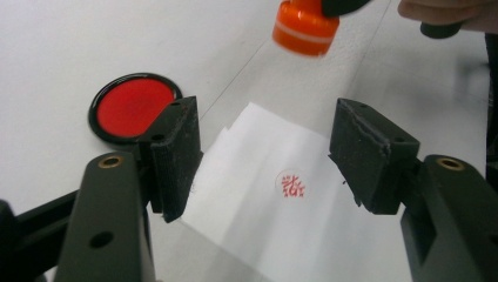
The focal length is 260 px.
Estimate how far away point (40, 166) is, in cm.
17.4
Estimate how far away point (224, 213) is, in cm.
16.0
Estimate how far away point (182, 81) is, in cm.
21.9
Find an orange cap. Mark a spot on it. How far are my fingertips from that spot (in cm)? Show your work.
Where the fingertips would meet: at (260, 130), depth ~ 10.8 cm
Orange cap: at (304, 31), depth ~ 10.2 cm
Forward = object depth - fingertip depth = 10.2 - 10.8 = -0.6 cm
Right of the fingertips ~ 1.8 cm
Down from the fingertips ~ -4.0 cm
Straight-line distance = sqrt(forward**2 + right**2 + down**2) = sqrt((-0.6)**2 + 1.8**2 + (-4.0)**2) = 4.4 cm
